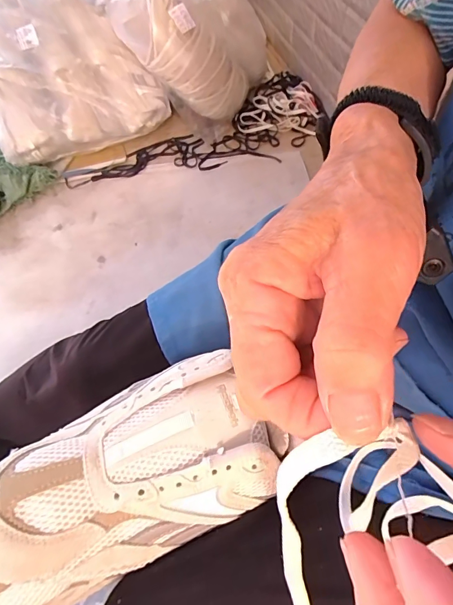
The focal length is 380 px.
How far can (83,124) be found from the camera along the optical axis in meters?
0.94

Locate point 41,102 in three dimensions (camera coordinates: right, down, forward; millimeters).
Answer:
(-431, -478, 910)

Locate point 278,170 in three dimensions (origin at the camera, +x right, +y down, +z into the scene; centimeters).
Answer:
(13.1, -32.8, 90.2)

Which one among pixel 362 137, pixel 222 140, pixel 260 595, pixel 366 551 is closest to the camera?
pixel 366 551

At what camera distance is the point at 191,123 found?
3.124 ft

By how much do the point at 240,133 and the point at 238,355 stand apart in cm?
97.0

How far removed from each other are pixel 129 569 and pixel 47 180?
2.872ft

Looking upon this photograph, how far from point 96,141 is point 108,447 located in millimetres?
905

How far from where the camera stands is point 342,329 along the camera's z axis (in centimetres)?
10.4

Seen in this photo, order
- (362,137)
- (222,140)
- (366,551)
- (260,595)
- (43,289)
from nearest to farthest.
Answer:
(366,551)
(362,137)
(260,595)
(43,289)
(222,140)

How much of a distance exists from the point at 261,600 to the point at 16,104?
41.62 inches

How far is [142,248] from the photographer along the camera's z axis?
32.86 inches

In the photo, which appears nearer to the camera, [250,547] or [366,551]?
[366,551]

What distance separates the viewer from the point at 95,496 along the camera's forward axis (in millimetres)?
260

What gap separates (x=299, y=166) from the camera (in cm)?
90.0

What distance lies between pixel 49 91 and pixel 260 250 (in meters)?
1.01

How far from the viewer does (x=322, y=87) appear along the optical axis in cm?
91.8

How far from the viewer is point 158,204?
89.5 cm

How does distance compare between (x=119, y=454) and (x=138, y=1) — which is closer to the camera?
(x=119, y=454)

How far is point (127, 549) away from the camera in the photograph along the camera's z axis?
10.50 inches

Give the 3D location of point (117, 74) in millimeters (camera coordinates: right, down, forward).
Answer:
(-270, -578, 941)

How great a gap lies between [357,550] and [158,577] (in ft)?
0.69

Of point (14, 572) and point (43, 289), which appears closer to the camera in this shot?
point (14, 572)
